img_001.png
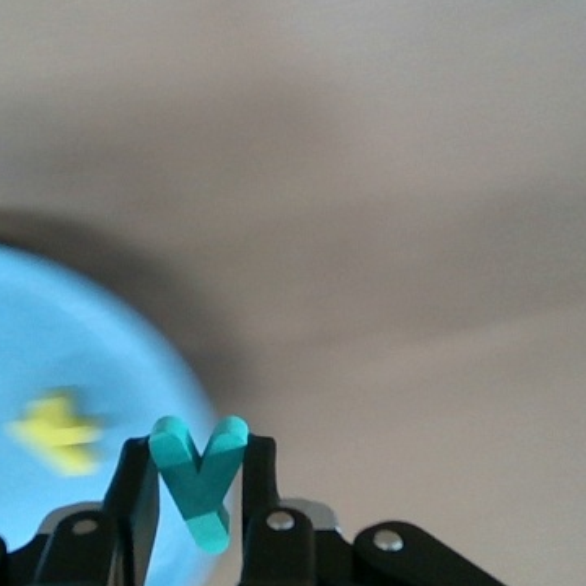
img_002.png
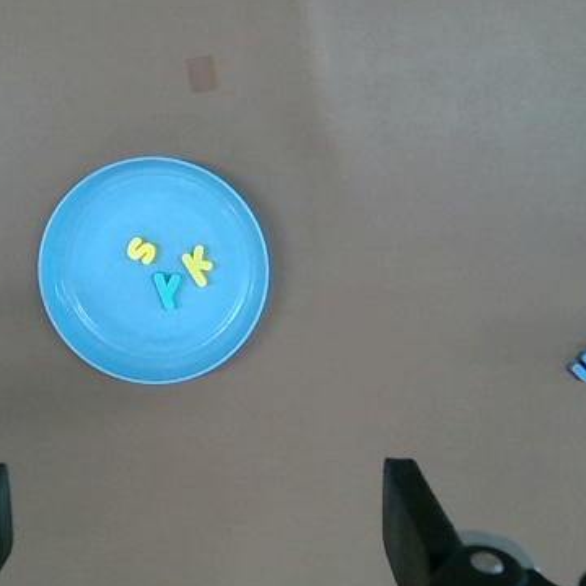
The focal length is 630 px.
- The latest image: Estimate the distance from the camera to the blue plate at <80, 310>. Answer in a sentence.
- I'd say 21.9 inches.
